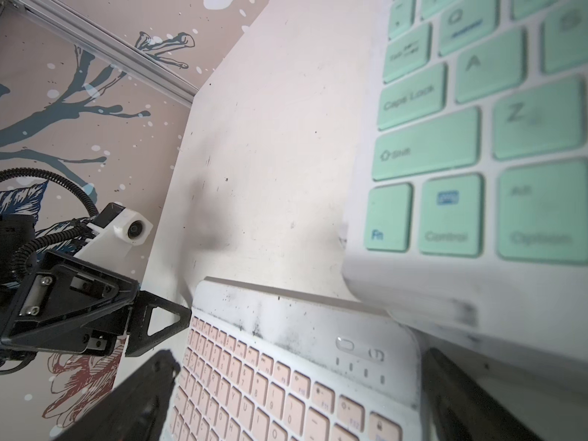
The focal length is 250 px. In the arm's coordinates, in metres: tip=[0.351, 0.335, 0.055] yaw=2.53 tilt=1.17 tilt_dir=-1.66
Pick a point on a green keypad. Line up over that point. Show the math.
Green keypad: pixel (450, 214)
Going straight down, the gripper lands at: (351, 362)
Gap right in the picture: about 0.064 m
Gap up in the picture: about 0.032 m
Picture right, in the arm's axes = (cos(yaw), sin(yaw)) = (cos(2.53), sin(2.53)) = (-0.819, 0.574)
Picture up, in the arm's axes = (-sin(yaw), cos(yaw)) = (-0.574, -0.819)
Move = gap right * picture right + gap up * picture up = 0.064 * (-0.819, 0.574) + 0.032 * (-0.574, -0.819) = (-0.071, 0.011) m
Target = tip + move = (0.351, 0.335) + (-0.071, 0.011) = (0.280, 0.346) m
Length of the move = sqrt((-0.071)^2 + 0.011^2) = 0.072 m
Already lined up (within 0.02 m)? 0.072 >= 0.02, so no
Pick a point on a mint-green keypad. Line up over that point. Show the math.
Mint-green keypad: pixel (546, 226)
Going straight down, the gripper lands at: (351, 362)
Gap right in the picture: about 0.080 m
Gap up in the picture: about 0.024 m
Picture right, in the arm's axes = (cos(yaw), sin(yaw)) = (cos(2.53), sin(2.53)) = (-0.819, 0.574)
Picture up, in the arm's axes = (-sin(yaw), cos(yaw)) = (-0.574, -0.819)
Move = gap right * picture right + gap up * picture up = 0.080 * (-0.819, 0.574) + 0.024 * (-0.574, -0.819) = (-0.079, 0.026) m
Target = tip + move = (0.351, 0.335) + (-0.079, 0.026) = (0.272, 0.361) m
Length of the move = sqrt((-0.079)^2 + 0.026^2) = 0.083 m
Already lined up (within 0.02 m)? 0.083 >= 0.02, so no
